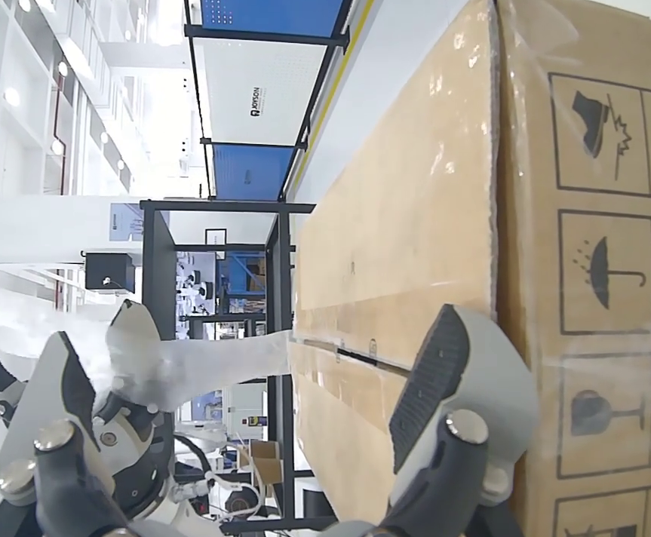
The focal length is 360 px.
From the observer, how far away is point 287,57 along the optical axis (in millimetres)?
2226

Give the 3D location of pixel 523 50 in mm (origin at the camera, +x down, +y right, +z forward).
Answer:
(-58, 53, 105)

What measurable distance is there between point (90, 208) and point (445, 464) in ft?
13.527

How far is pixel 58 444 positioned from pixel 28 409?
2.0 cm

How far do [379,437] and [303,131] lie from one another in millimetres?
2844

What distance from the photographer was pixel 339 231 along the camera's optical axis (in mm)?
236

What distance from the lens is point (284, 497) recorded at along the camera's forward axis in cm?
76.2

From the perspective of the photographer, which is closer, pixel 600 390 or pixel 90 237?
pixel 600 390

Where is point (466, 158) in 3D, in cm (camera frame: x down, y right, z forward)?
(-3.1, 4.1, 11.3)

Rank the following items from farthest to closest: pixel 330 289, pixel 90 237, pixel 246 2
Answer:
pixel 90 237, pixel 246 2, pixel 330 289

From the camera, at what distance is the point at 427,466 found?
0.074m

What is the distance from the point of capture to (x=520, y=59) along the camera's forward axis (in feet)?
0.344

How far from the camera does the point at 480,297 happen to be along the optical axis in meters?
0.105

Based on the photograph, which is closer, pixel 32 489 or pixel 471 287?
pixel 32 489

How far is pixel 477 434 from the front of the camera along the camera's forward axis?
3.02 inches

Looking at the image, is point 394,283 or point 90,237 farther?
point 90,237

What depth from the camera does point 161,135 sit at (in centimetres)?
508.2

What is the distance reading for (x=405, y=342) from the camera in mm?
147

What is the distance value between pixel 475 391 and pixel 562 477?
0.039 metres

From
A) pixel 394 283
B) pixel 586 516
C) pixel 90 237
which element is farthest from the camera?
pixel 90 237

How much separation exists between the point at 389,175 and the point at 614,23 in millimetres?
84

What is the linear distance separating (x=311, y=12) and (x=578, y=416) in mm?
2371

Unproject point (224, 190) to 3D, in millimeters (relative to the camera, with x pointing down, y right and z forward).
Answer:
(-716, -970, 3464)
